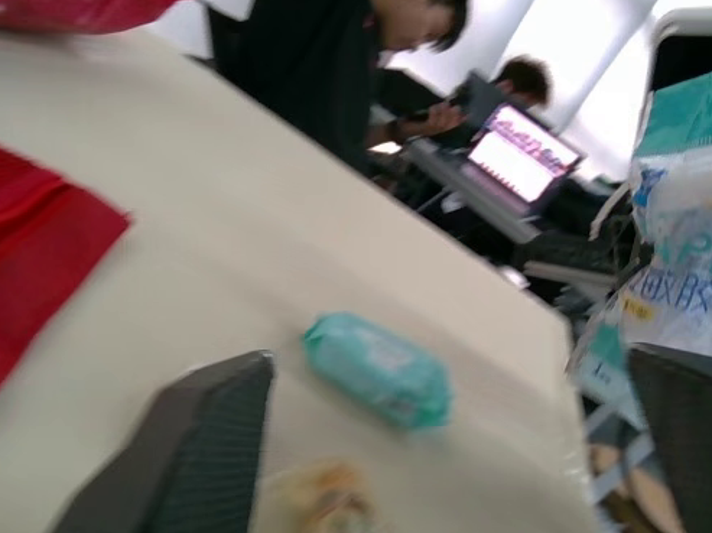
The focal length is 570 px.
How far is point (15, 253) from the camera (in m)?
0.223
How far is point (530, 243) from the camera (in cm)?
24.9
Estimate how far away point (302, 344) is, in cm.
30.7
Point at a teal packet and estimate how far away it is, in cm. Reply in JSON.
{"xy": [379, 367], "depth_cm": 30.0}
